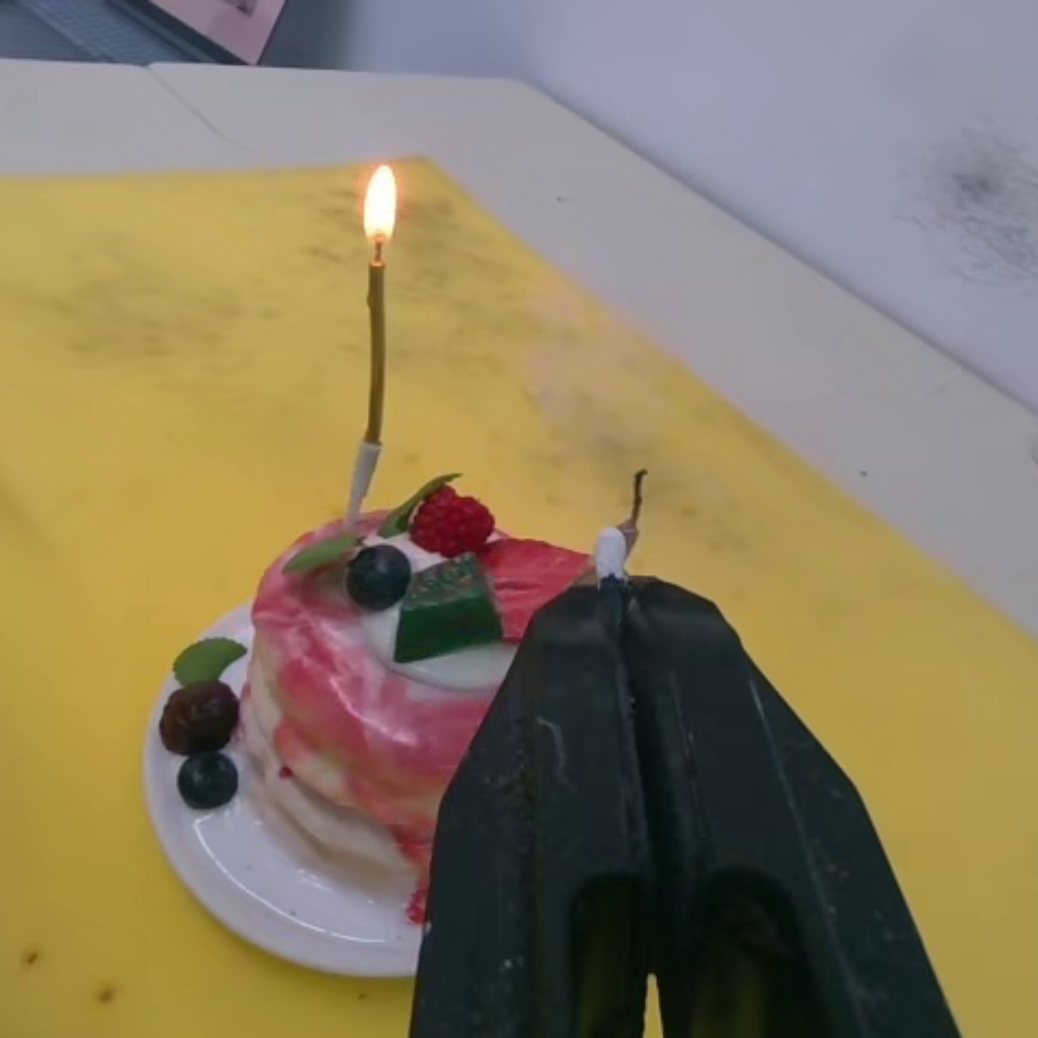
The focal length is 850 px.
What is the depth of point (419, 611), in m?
0.176
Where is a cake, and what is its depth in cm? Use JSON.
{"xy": [391, 620], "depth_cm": 18.4}
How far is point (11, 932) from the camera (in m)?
0.183
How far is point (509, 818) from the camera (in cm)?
6.3
